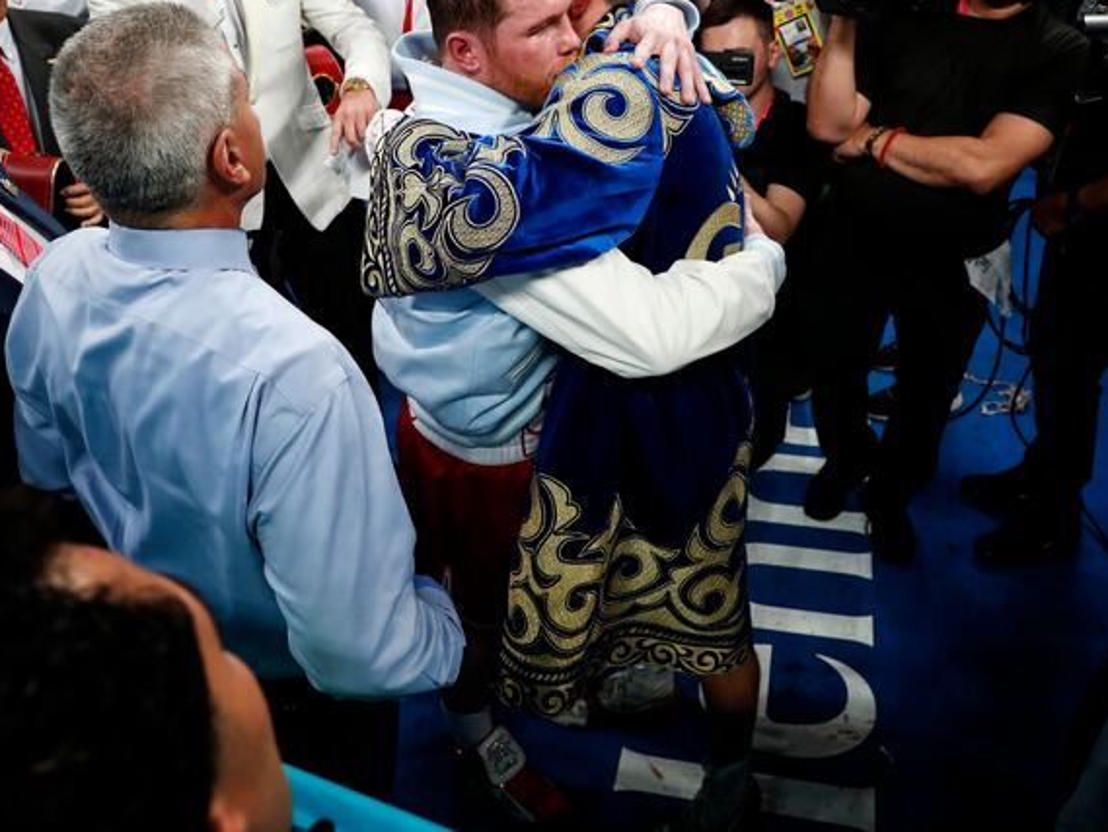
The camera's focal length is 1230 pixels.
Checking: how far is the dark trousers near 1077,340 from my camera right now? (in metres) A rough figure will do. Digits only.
2.5

